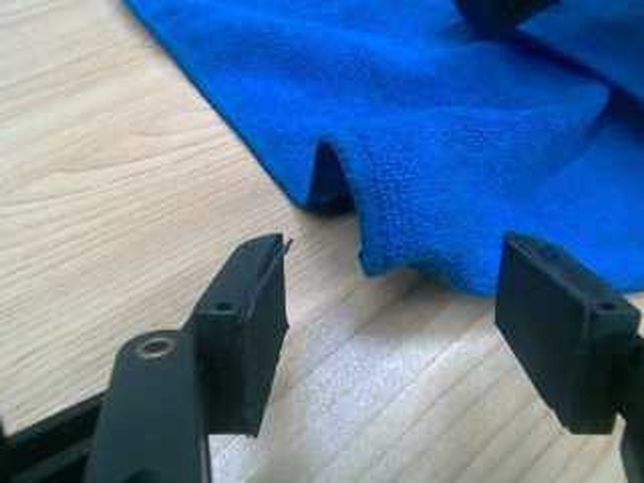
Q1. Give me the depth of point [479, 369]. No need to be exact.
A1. ~0.12 m

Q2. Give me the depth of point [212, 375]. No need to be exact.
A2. ~0.07 m

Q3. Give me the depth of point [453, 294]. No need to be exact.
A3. ~0.13 m

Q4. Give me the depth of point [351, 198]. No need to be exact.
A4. ~0.15 m

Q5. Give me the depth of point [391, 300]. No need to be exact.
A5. ~0.13 m

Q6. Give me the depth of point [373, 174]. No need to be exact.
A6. ~0.10 m

